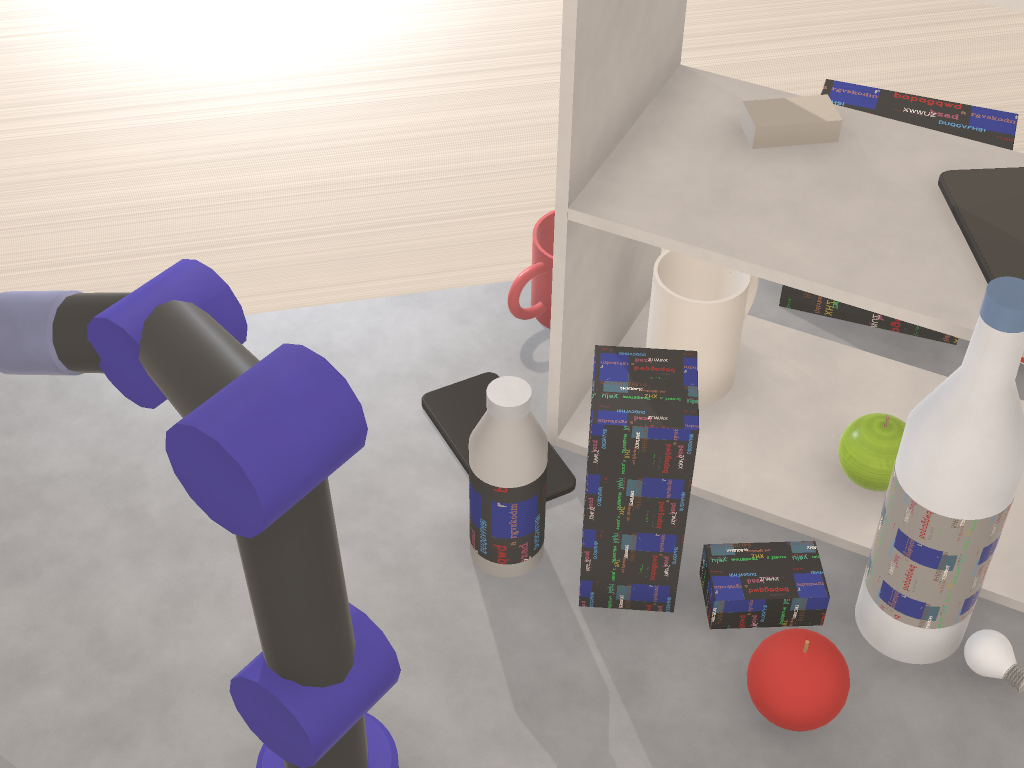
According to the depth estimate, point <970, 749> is 0.96 metres from the camera.
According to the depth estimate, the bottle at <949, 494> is 0.90 metres from the camera.
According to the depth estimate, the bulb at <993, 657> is 0.98 metres from the camera.
